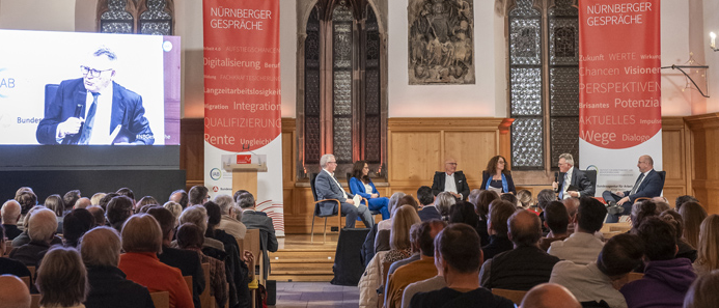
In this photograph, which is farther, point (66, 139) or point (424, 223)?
point (66, 139)

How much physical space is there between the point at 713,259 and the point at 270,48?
24.7 ft

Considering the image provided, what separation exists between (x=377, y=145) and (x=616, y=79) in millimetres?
3829

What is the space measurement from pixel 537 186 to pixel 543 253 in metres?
8.40

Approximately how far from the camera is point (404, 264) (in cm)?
375

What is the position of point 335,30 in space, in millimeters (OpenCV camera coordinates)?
(-395, -2036, 12083)

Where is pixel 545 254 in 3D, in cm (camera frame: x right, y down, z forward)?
(87, 47, 350)

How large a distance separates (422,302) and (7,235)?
379 cm

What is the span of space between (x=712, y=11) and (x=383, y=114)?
194 inches

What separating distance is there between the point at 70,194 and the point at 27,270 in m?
3.25

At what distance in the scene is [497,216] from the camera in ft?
14.0

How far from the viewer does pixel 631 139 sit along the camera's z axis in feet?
32.9

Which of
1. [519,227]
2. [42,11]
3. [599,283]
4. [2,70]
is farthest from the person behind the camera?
[42,11]

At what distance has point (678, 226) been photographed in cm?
405

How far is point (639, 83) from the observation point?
9.96 metres

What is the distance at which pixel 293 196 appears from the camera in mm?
11226

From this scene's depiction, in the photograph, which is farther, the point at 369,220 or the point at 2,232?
the point at 369,220

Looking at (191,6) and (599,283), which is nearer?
(599,283)

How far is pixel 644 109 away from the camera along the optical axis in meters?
9.98

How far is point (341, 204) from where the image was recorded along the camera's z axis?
365 inches

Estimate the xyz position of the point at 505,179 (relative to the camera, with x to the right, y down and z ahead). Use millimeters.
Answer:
(1942, 344, 9889)

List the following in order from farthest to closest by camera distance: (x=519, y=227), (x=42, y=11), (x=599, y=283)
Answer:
1. (x=42, y=11)
2. (x=519, y=227)
3. (x=599, y=283)

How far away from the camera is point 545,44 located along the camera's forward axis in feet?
39.4
